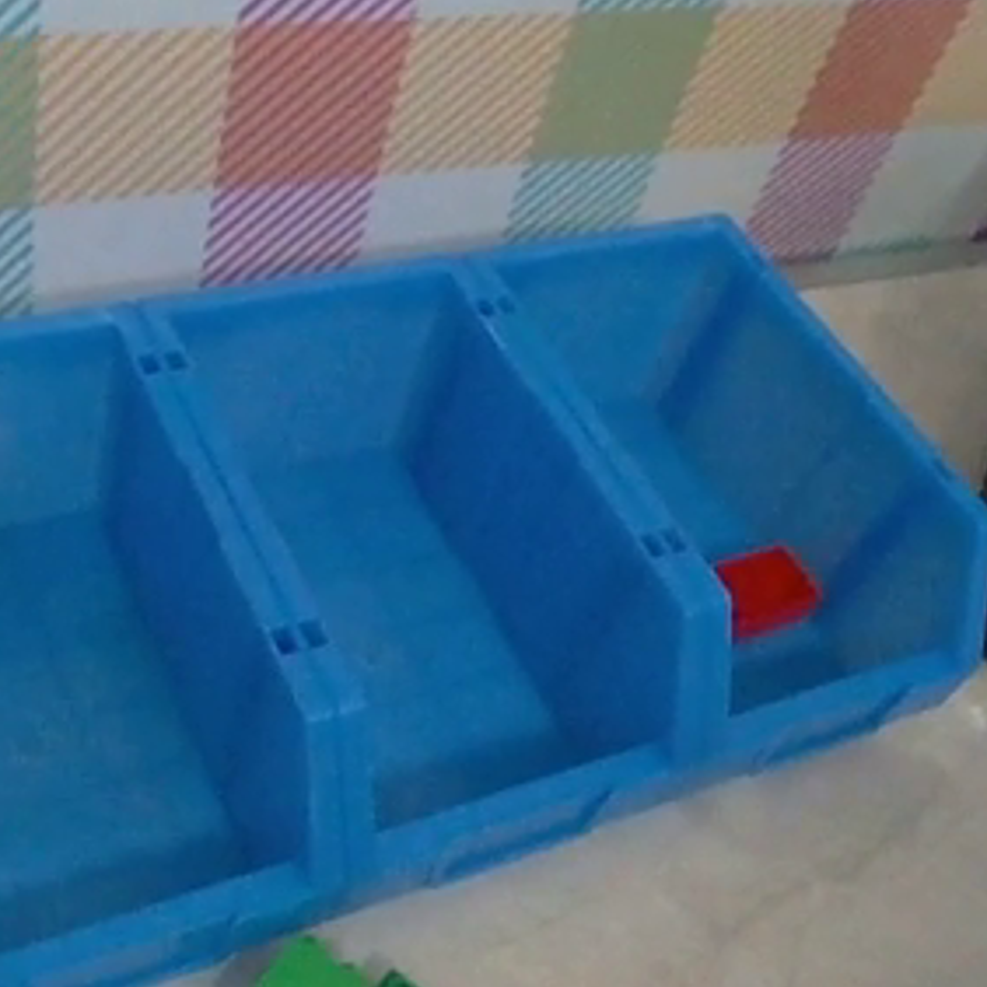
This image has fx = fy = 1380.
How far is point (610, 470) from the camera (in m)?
0.539
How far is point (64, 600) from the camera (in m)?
0.584
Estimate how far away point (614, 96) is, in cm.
71.8
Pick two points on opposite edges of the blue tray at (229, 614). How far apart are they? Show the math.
Real size ~ 24.5 cm
Opposite edges: (313, 282), (460, 873)
Size in the image = sqrt((460 - 313)**2 + (873 - 282)**2) = 609 px
